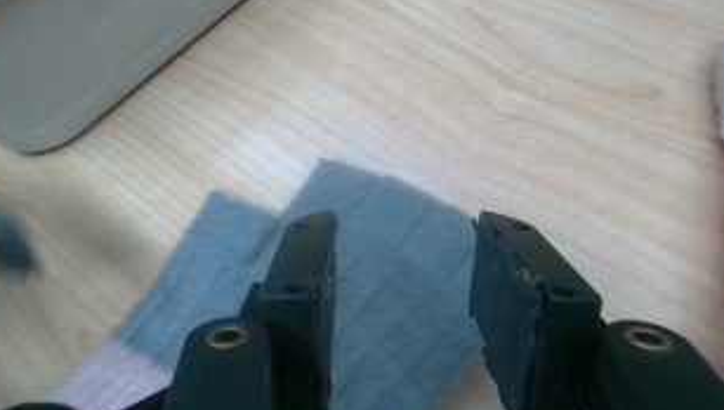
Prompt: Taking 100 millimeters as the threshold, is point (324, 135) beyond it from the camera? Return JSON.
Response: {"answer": true}

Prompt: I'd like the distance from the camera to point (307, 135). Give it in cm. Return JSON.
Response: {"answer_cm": 22.8}

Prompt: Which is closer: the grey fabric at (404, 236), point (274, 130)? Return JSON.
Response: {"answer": "grey fabric at (404, 236)"}

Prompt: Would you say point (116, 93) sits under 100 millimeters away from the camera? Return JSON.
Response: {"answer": false}

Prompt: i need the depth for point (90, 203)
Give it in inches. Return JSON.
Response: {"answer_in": 8.7}

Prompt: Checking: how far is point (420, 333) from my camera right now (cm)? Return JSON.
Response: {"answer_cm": 16.3}

